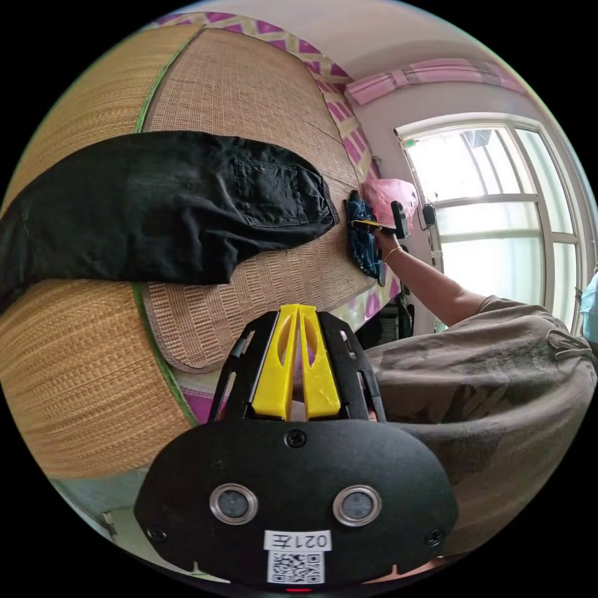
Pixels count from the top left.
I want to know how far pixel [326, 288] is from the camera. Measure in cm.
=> 60.1 cm.
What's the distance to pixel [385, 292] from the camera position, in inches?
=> 41.5 in.
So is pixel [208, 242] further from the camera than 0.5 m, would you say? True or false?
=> False.
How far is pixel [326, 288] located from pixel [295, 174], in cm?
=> 38.2 cm.
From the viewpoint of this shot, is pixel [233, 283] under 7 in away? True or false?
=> False.
